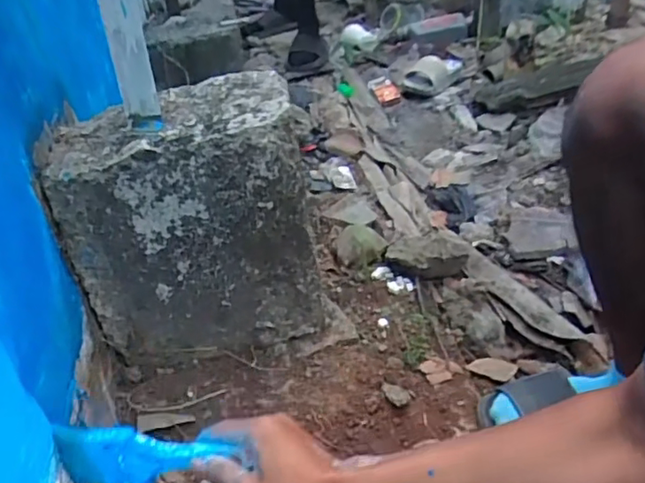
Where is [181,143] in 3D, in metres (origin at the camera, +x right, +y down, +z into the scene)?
(-0.151, -0.105, 0.620)

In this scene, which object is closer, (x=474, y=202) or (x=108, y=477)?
(x=108, y=477)

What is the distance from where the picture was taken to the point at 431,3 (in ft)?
7.192

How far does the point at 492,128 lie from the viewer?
137.4 centimetres

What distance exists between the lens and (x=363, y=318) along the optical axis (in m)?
0.853

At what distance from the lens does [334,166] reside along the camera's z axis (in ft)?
3.937

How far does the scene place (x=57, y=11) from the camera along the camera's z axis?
0.841 metres

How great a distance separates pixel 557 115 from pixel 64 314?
3.856 feet

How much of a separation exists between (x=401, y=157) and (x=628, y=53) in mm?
887

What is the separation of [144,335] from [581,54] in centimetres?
147.9

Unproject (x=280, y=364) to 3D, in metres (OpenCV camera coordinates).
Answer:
(-0.054, 0.158, 0.740)

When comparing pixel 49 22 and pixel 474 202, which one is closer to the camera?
pixel 49 22

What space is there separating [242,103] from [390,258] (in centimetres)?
36.5

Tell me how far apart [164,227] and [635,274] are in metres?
0.478

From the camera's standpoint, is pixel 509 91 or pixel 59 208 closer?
pixel 59 208

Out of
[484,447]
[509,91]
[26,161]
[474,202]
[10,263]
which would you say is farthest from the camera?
[509,91]

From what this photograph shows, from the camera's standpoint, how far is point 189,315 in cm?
72.9

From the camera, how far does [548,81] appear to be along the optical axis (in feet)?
4.707

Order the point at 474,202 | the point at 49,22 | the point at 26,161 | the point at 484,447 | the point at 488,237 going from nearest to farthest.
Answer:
1. the point at 484,447
2. the point at 26,161
3. the point at 49,22
4. the point at 488,237
5. the point at 474,202

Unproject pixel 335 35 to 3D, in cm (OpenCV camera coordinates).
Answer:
(4.9, -75.7, 211.9)

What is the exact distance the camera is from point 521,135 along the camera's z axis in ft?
4.450

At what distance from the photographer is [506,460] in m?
0.420

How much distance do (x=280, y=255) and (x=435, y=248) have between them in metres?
0.303
